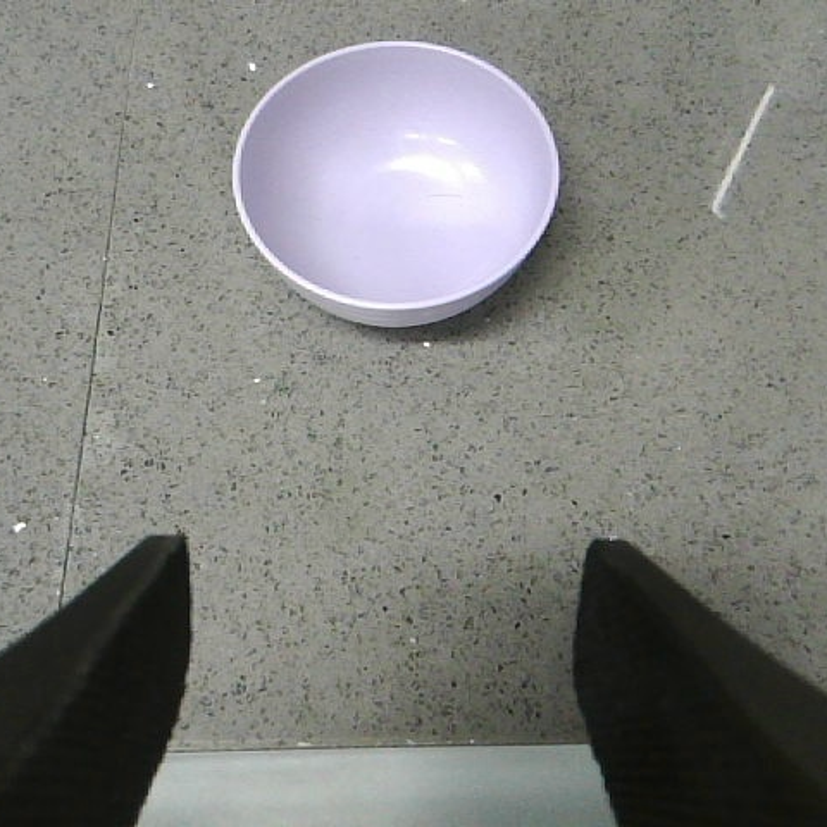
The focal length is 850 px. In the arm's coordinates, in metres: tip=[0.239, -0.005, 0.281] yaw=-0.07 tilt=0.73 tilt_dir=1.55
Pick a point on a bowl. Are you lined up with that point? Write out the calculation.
Bowl: pixel (397, 164)
Where the gripper would land if lowered vertically: (398, 666)
Offset right in the picture ≈ -0.004 m
Offset up in the picture ≈ 0.222 m
Picture right, in the arm's axes = (cos(yaw), sin(yaw)) = (cos(-0.07), sin(-0.07)) = (0.998, -0.070)
Picture up, in the arm's axes = (-sin(yaw), cos(yaw)) = (0.070, 0.998)
Move = offset right × picture right + offset up × picture up = -0.004 × (0.998, -0.070) + 0.222 × (0.070, 0.998) = (0.012, 0.222) m
Target = tip + move = (0.239, -0.005) + (0.012, 0.222) = (0.251, 0.217) m
Length of the move = √(0.012² + 0.222²) = 0.222 m
Lined up (within 0.02 m)? 0.222 ≥ 0.02, so no
